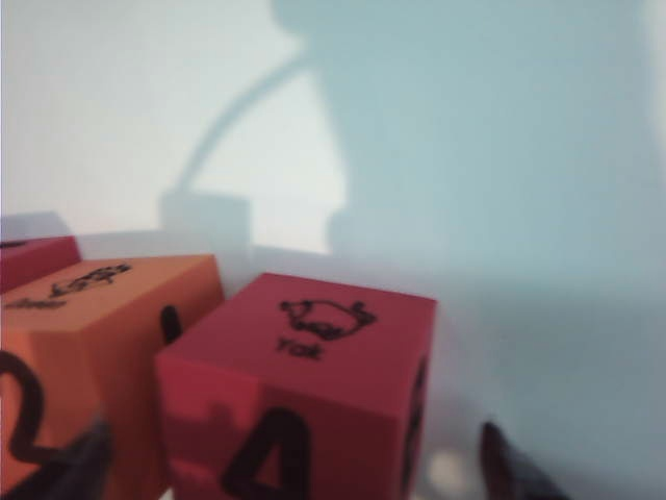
In a horizontally flipped copy of this image, which side of the red block at 292,391 would the orange block at 88,325 be on, left or right? -> right
From the camera's view, to catch the red block at 292,391 before it topples sideways into the orange block at 88,325, put the support on its right or left side? -> left
